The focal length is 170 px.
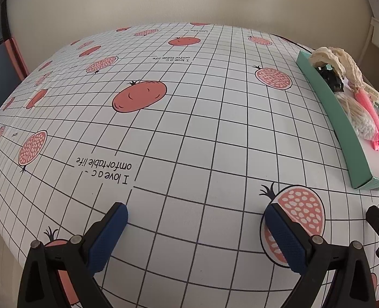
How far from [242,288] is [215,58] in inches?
12.09

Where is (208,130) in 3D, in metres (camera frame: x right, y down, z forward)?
(0.018, -0.022, 0.156)

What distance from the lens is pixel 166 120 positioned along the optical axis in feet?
0.55

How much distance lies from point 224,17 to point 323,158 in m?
0.58

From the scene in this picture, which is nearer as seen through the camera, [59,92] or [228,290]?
[228,290]

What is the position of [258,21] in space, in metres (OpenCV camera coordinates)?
(0.239, -0.476, 0.413)

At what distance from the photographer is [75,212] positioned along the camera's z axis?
0.11 meters

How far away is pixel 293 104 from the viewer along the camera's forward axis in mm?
181

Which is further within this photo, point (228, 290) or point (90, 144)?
point (90, 144)

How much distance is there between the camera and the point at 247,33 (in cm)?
36.6

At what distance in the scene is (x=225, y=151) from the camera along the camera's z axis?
14.2 centimetres

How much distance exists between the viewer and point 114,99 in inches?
7.60

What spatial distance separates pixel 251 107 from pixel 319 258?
0.536 ft

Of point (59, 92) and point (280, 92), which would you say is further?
point (59, 92)

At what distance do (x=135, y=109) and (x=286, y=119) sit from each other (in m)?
0.17

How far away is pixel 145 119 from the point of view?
0.17m

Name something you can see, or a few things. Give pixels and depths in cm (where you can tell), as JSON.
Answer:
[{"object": "tray", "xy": [339, 123]}, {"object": "tablecloth", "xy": [185, 123], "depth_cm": 16.3}]

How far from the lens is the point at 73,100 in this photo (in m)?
0.21
